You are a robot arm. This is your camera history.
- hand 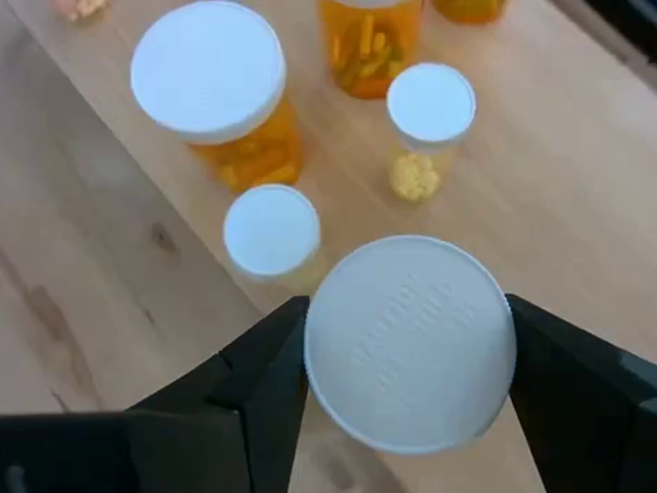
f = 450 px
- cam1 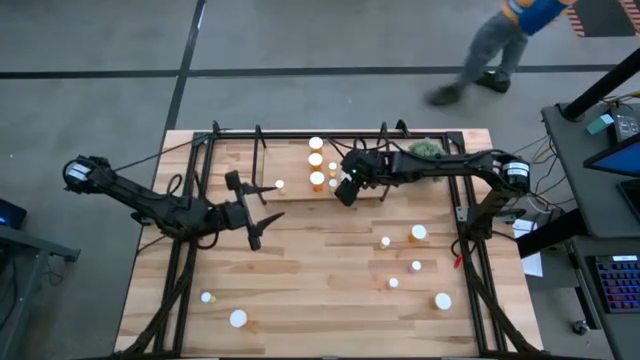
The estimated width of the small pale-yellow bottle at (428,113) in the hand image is 0.020 meters.
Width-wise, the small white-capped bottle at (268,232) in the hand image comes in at 0.026 meters.
